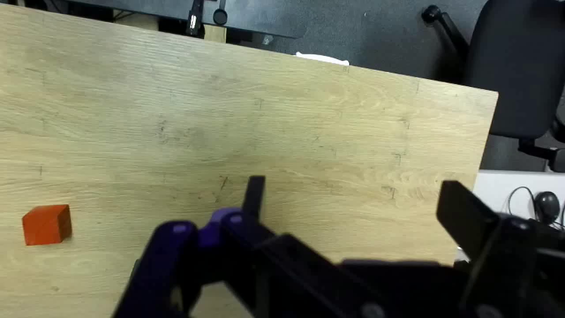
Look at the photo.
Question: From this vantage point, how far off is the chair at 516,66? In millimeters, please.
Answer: That's 1041mm.

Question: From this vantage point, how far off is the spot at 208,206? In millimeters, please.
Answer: That's 494mm.

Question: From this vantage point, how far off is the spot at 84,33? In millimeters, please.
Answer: That's 405mm.

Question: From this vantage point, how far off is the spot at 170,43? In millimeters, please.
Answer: That's 432mm.

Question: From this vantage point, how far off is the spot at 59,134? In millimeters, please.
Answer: That's 422mm.

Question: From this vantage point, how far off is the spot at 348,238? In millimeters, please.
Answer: That's 567mm.

